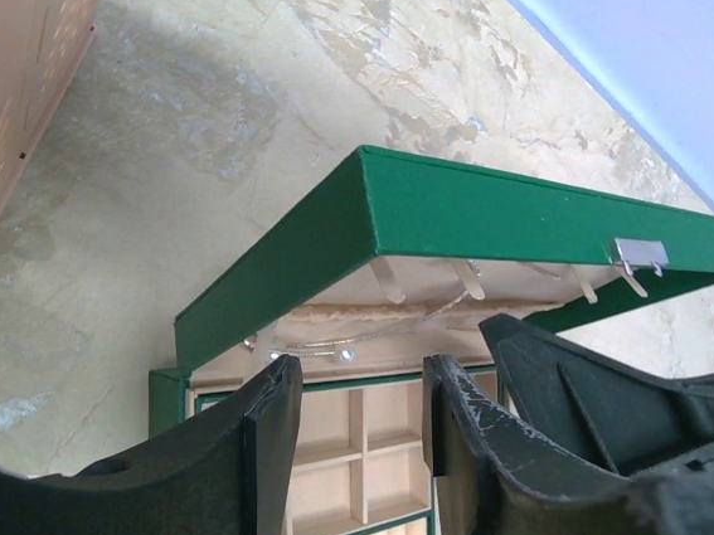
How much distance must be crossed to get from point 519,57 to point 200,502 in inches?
20.76

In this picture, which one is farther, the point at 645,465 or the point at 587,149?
the point at 587,149

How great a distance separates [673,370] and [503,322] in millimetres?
525

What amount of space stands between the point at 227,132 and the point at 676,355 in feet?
1.94

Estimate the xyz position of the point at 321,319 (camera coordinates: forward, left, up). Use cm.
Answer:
(24.9, 1.5, -2.4)

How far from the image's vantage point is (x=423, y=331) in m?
0.34

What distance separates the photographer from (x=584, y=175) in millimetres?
554

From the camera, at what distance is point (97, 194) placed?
30.1 centimetres

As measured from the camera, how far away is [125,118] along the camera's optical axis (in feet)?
1.02

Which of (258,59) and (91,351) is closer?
(91,351)

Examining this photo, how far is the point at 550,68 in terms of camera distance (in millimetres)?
537

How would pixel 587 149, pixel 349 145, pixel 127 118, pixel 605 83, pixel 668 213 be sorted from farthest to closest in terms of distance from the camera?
pixel 605 83, pixel 587 149, pixel 349 145, pixel 127 118, pixel 668 213

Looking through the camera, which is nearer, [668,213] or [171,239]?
[668,213]

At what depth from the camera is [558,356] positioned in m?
0.21

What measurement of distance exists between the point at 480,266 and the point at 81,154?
0.22 metres

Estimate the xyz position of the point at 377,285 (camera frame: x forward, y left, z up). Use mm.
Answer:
(230, -9, -8)

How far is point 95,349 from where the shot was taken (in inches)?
11.59

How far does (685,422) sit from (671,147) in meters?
0.61

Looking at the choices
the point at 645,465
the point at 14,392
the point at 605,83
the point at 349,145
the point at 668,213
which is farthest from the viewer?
the point at 605,83

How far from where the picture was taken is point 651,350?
601 mm

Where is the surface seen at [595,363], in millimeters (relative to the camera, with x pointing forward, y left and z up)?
(209, -96, -38)

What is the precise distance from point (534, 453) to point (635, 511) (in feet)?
0.15

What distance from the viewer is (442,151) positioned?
0.44m
